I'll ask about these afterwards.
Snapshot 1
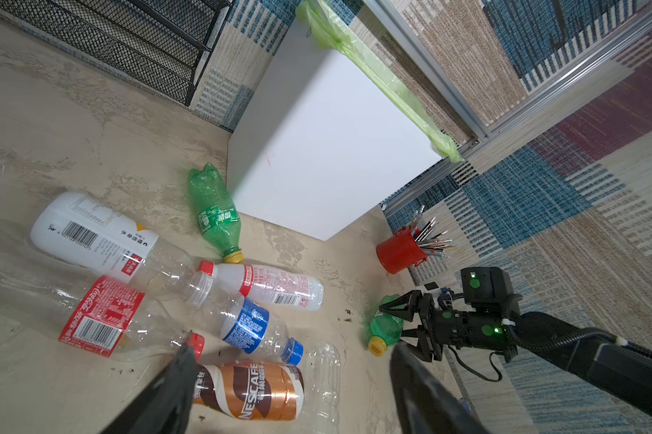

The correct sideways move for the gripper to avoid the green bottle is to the right.
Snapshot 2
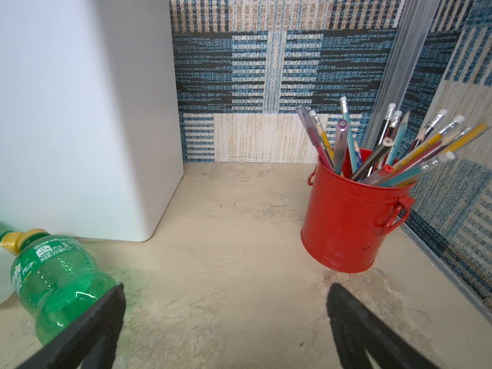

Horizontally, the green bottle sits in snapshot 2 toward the left.
